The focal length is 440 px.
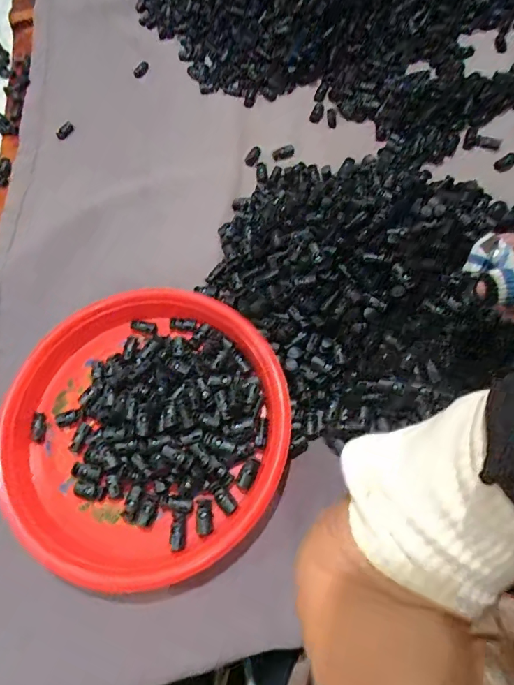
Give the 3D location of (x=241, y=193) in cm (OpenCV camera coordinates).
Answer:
(-1.9, -17.9, 52.2)

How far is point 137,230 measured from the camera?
0.522 meters

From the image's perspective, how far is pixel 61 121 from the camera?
59.7cm

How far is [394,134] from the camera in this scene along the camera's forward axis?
544 millimetres

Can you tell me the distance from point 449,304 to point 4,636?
1.541ft

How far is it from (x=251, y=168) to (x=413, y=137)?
19.6 centimetres

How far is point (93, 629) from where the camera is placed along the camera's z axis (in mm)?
376

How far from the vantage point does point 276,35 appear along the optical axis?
23.45 inches

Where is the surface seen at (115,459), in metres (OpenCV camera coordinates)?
(-0.123, 0.101, 0.379)

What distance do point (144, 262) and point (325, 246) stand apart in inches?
8.55

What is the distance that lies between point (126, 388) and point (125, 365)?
26 mm

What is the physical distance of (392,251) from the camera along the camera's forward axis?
17.00 inches

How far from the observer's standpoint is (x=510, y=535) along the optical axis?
15.8 centimetres

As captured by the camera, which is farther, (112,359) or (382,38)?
(382,38)

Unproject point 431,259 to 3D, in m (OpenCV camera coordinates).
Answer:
(0.168, -0.081, 0.435)

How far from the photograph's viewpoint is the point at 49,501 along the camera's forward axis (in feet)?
1.263

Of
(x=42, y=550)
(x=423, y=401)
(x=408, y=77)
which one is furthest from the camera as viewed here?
(x=408, y=77)

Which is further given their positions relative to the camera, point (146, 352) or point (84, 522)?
point (146, 352)

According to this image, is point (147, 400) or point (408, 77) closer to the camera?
point (147, 400)

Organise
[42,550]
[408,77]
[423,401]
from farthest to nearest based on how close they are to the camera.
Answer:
[408,77]
[423,401]
[42,550]

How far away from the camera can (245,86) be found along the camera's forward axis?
597 millimetres

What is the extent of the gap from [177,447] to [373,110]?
489 millimetres

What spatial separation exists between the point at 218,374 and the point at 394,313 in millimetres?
174
